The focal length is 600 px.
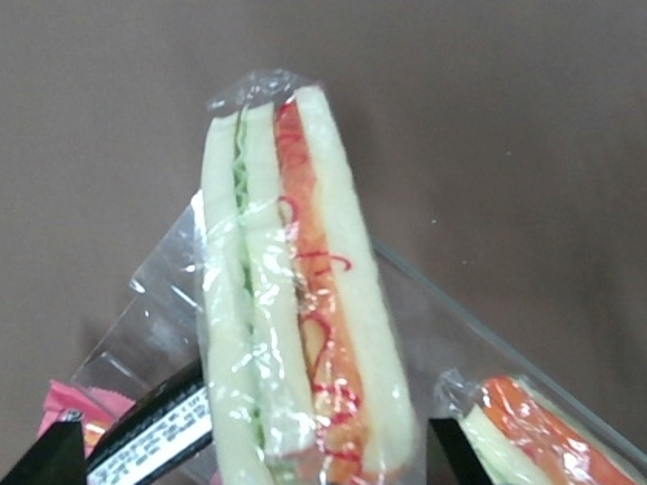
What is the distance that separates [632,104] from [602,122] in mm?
22

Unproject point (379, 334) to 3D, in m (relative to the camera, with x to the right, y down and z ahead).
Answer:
(0.015, 0.024, 0.160)

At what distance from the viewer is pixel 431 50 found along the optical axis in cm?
37.8

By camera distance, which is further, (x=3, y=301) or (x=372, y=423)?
(x=3, y=301)

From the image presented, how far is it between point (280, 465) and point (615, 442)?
345mm

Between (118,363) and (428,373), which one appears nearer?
(428,373)

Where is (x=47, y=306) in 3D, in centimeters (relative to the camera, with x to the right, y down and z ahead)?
(-18.6, 4.3, 39.4)

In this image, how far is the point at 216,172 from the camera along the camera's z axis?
8.15 inches

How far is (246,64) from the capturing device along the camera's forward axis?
378 millimetres

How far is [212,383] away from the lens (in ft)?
0.512

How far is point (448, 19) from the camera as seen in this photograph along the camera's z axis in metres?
0.376

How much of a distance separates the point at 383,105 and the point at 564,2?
0.131 metres

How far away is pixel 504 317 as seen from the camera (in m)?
0.398

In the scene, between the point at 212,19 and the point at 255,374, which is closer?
the point at 255,374

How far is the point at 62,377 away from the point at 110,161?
0.151 m

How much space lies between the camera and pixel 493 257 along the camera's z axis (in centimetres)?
39.3

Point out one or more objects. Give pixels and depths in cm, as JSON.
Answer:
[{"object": "sandwich", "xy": [287, 312], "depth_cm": 16.4}]

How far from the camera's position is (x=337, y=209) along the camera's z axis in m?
0.188
